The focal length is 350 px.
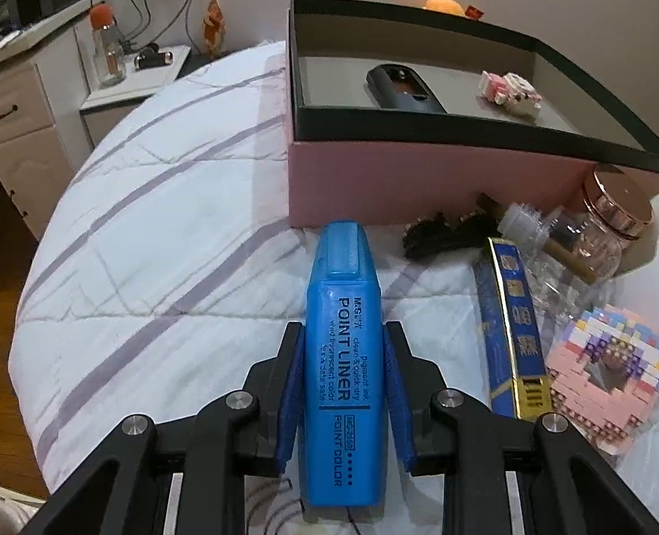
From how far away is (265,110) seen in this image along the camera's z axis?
216 mm

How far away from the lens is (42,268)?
129 millimetres

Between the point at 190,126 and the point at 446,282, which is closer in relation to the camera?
the point at 446,282

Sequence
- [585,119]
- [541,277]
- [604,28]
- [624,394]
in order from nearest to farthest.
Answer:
[624,394] → [541,277] → [585,119] → [604,28]

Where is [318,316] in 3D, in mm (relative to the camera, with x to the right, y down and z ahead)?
(-4, 16, 110)

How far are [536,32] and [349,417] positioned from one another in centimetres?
177.7

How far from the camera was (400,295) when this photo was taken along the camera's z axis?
138mm

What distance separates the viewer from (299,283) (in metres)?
0.138

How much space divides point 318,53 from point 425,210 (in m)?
0.217

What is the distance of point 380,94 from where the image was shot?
0.723ft

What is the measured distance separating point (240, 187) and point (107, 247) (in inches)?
2.86

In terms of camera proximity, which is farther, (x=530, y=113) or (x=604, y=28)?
(x=604, y=28)

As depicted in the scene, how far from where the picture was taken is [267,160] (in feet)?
0.602

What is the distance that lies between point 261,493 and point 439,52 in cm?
37.3

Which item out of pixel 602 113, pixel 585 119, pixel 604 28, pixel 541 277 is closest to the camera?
pixel 541 277

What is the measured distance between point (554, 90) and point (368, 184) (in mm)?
299

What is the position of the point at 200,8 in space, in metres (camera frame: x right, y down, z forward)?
(-0.453, -0.870, 0.893)

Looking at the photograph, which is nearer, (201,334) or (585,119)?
(201,334)

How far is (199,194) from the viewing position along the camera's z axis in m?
0.163

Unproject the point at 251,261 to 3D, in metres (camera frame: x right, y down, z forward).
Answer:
(-0.032, -0.002, 0.142)

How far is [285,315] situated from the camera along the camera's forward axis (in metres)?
0.129

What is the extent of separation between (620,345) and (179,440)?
145 mm

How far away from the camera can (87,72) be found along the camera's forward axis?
738 mm
